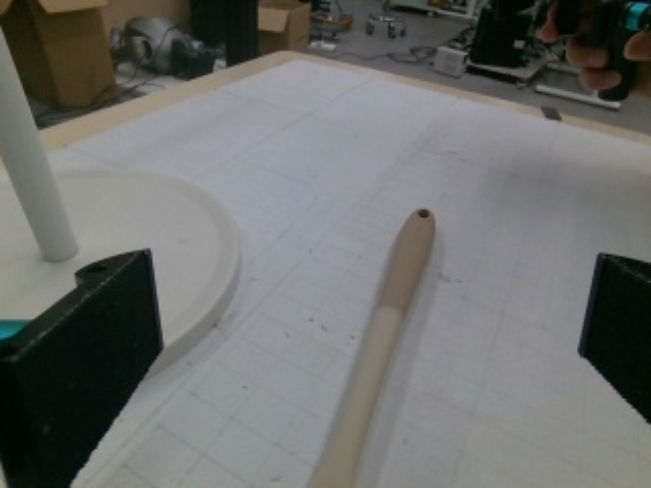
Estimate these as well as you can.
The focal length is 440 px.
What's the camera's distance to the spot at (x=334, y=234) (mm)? 317 millimetres.
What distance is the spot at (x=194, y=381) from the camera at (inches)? 8.1 inches.
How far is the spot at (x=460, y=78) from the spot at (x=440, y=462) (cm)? 354.5 centimetres.
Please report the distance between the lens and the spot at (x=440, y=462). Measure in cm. 18.5 centimetres.
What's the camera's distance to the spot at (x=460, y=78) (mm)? 3316 millimetres.
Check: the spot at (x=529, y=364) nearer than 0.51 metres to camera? Yes.
